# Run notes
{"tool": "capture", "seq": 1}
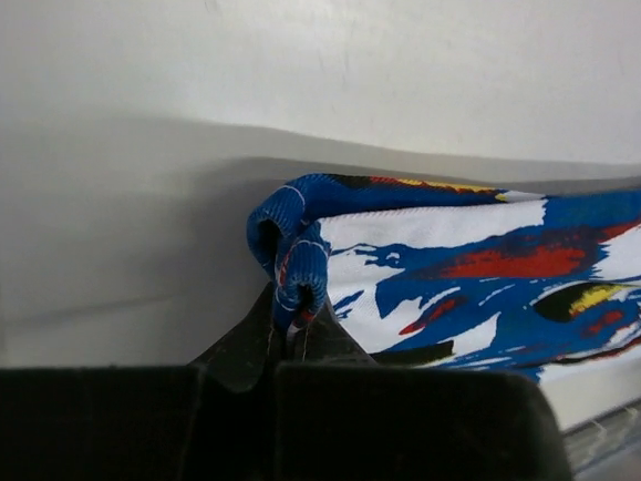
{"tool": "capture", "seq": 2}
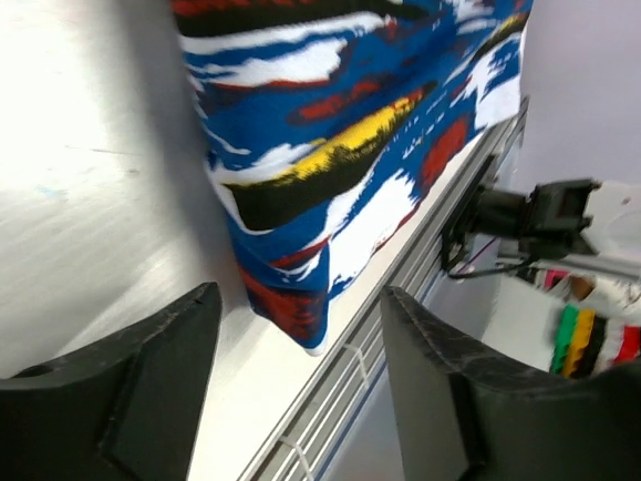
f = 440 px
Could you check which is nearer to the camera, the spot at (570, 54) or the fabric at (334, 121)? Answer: The fabric at (334, 121).
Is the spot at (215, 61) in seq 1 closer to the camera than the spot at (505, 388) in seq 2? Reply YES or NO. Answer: NO.
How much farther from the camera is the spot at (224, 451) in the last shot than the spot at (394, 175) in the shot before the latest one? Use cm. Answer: 5.9 cm.
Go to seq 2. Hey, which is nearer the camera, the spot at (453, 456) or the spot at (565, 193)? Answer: The spot at (453, 456).
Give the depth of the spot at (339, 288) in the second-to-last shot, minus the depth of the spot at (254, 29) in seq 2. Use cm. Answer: 3.4 cm.
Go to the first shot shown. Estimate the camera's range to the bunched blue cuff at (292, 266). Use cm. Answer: About 11.5 cm.
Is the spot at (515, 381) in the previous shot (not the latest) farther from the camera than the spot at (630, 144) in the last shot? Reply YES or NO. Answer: NO.
